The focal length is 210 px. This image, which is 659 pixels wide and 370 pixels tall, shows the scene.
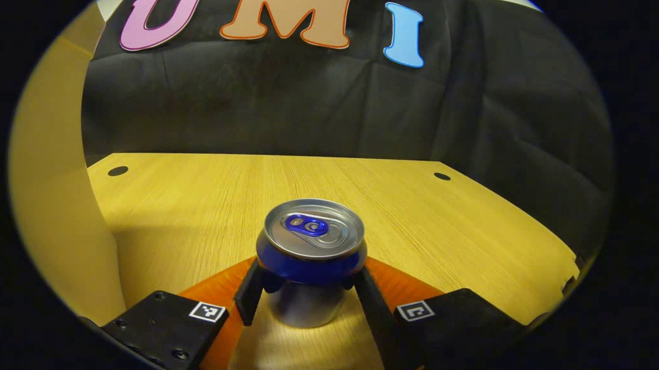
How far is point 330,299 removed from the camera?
0.106 metres

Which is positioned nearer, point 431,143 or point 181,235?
point 181,235

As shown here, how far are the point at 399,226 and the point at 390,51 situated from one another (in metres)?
0.517

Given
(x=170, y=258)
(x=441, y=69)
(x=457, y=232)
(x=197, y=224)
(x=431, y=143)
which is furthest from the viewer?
(x=431, y=143)

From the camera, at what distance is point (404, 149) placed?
620 mm

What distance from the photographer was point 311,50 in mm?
404

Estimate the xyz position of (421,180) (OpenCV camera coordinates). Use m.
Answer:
(0.228, -0.008, 0.466)

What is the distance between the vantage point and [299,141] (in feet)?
1.766

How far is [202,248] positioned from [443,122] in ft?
2.379

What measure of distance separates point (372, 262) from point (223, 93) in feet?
1.631

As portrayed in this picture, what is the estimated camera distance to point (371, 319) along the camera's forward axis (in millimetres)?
84

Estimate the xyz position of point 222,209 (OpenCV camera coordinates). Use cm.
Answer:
(-15.4, 4.2, 26.3)

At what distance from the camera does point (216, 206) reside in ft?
0.870

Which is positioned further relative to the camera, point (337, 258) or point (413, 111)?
point (413, 111)

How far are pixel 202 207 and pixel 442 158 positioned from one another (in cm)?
73.5

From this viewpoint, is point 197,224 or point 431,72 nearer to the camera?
point 197,224

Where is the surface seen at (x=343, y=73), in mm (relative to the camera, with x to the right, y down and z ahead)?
(45, -335, 462)

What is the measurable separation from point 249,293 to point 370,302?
67mm

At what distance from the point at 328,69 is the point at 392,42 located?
21.9cm

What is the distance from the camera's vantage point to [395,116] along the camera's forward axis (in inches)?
21.77

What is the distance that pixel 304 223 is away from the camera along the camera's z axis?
11.1 cm

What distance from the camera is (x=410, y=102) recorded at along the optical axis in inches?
20.78

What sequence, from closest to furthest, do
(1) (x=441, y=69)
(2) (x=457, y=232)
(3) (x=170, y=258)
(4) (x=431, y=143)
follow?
1. (3) (x=170, y=258)
2. (2) (x=457, y=232)
3. (1) (x=441, y=69)
4. (4) (x=431, y=143)
